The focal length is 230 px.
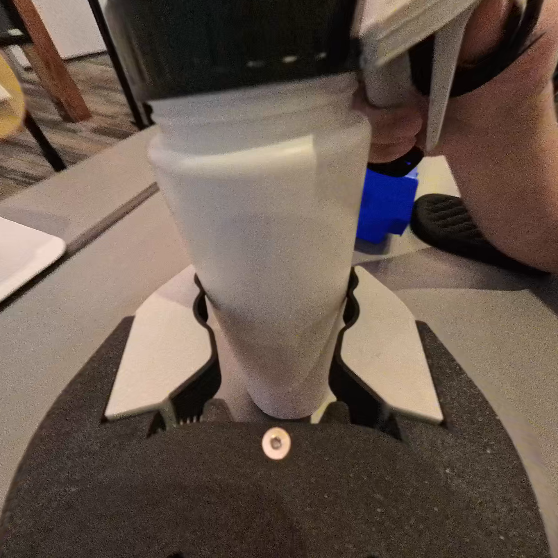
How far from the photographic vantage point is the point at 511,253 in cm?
27.5

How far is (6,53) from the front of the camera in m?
2.830

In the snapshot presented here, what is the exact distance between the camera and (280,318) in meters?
0.091

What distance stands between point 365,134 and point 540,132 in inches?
8.72

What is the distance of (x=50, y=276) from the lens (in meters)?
0.262

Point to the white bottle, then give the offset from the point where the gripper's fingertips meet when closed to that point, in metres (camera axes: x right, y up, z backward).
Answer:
(265, 229), offset (-0.003, 0.006, 0.079)

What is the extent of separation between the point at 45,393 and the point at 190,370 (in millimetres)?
216

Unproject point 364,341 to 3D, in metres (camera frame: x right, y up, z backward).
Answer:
(0.029, -0.021, -0.079)

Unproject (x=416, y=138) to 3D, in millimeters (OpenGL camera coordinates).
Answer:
(82, 84, -140)

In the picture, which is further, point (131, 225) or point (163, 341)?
point (131, 225)

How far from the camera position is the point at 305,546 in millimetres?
37

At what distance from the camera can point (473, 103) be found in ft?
0.494

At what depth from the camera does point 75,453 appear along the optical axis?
0.051m

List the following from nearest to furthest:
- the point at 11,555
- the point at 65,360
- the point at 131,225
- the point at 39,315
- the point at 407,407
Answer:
the point at 11,555 < the point at 407,407 < the point at 65,360 < the point at 39,315 < the point at 131,225

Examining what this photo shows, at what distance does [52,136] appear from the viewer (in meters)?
2.040

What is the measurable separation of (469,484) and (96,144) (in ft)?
9.069

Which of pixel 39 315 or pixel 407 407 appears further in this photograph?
pixel 39 315

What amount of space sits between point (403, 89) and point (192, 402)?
16.1 centimetres

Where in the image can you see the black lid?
(241, 42)
